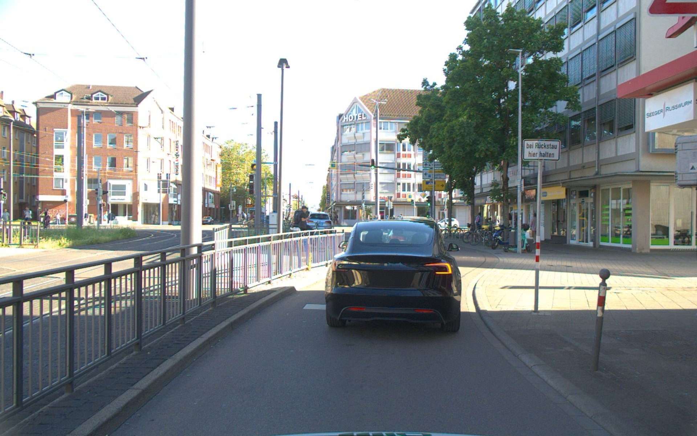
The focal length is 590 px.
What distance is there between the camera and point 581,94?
31540mm

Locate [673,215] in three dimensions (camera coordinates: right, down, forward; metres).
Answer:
(14.02, 0.04, 25.74)

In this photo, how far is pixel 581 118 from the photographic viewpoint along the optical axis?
3124cm

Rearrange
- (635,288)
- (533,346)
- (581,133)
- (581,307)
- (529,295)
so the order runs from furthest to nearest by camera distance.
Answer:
(581,133) → (635,288) → (529,295) → (581,307) → (533,346)

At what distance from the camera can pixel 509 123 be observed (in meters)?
30.0

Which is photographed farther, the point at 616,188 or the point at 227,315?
the point at 616,188

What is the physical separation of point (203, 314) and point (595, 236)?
83.0ft

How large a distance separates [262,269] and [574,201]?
83.8ft

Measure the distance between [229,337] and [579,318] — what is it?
5.21 meters

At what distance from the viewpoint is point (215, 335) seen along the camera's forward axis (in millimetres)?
6863

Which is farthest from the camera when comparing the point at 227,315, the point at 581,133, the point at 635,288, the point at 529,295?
the point at 581,133

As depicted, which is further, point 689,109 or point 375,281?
point 689,109

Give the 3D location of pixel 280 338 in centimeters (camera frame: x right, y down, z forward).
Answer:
(-93, 149, 737)

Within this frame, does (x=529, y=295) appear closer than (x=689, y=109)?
No

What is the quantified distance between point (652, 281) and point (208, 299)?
36.4 ft

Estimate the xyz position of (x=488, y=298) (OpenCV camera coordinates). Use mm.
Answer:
(2504, 1490, 10969)

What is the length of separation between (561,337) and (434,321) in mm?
1640

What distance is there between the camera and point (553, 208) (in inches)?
1432

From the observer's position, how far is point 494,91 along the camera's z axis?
28464mm

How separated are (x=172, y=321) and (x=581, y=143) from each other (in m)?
28.7

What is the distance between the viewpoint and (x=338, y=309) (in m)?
7.33

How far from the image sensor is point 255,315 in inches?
346

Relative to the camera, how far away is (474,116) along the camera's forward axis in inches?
1122
